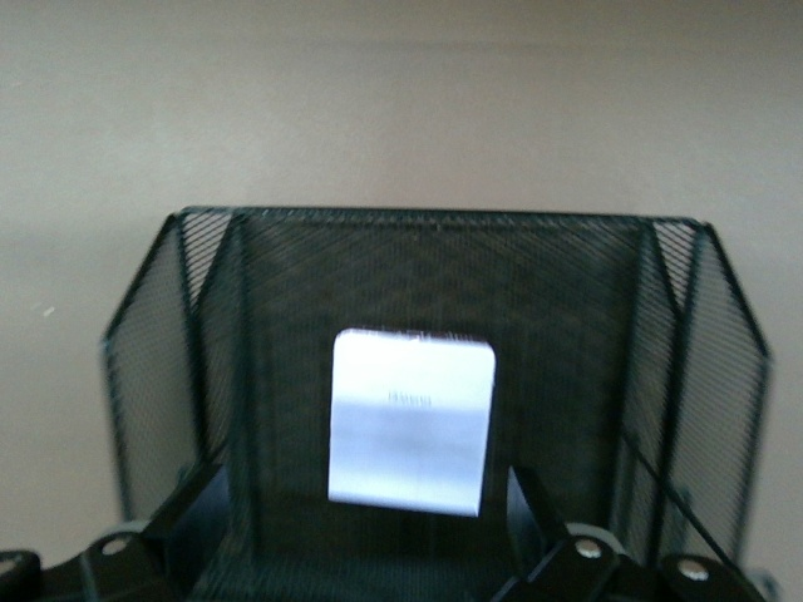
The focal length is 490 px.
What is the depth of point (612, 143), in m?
0.279
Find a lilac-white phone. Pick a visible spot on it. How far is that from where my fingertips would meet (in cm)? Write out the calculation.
Where the fingertips would meet: pixel (372, 479), depth ≈ 16.4 cm
Lilac-white phone: pixel (410, 420), depth ≈ 22.8 cm
Forward = object depth - fingertip depth = 22.8 - 16.4 = 6.4 cm
Right of the fingertips ≈ 1.4 cm
Down from the fingertips ≈ -0.4 cm
Distance = √(forward² + right² + down²) = √(6.4² + 1.4² + (-0.4)²) = 6.6 cm
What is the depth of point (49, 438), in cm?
32.9
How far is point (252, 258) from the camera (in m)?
0.298
